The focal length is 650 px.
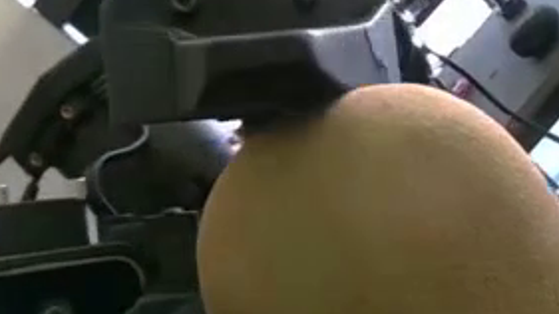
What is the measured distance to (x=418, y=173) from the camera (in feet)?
0.249

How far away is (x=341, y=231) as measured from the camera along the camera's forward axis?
0.076m

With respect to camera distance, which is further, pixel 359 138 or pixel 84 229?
pixel 84 229

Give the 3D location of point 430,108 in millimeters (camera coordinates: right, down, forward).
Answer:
(20, -6, 81)

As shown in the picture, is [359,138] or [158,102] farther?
[158,102]

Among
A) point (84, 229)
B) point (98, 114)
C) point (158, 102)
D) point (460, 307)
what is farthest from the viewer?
point (98, 114)

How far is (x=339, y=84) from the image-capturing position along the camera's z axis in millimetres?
88

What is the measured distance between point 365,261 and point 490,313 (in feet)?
0.050

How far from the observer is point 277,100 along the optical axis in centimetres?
9.0

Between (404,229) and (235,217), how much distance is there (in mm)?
22

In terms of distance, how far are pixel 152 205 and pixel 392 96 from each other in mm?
151

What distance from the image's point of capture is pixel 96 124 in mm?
228

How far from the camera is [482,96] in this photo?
3.394 feet

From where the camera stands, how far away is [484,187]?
2.95 inches

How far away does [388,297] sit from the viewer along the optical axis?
7.2cm

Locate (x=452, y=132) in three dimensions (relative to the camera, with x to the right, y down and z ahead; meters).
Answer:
(0.022, -0.003, 0.079)

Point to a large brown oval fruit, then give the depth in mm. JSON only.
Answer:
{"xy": [422, 307], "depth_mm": 71}

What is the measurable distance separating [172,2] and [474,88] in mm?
1020
